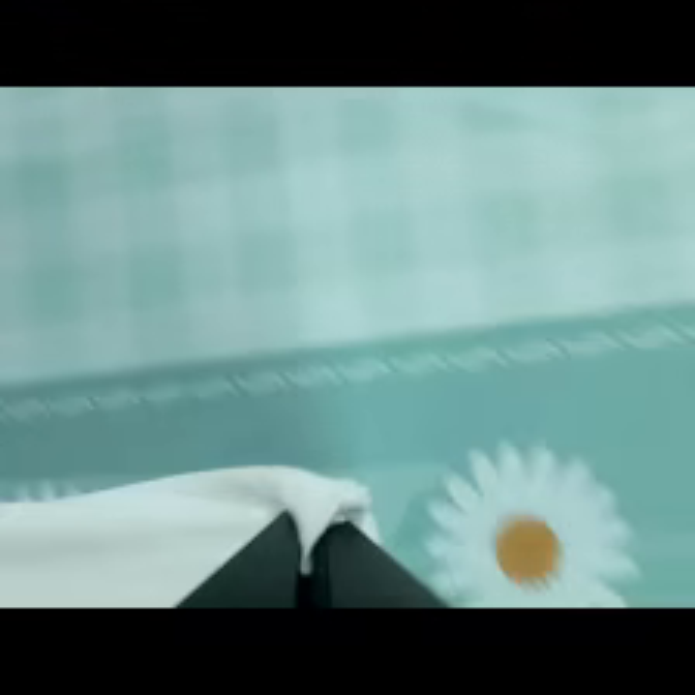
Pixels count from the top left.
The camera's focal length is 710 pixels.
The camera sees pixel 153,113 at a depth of 50.8 cm.
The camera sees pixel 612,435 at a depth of 43.4 cm.
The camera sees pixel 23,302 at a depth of 51.5 cm.
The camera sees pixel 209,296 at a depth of 48.9 cm.
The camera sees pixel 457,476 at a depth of 44.5 cm.
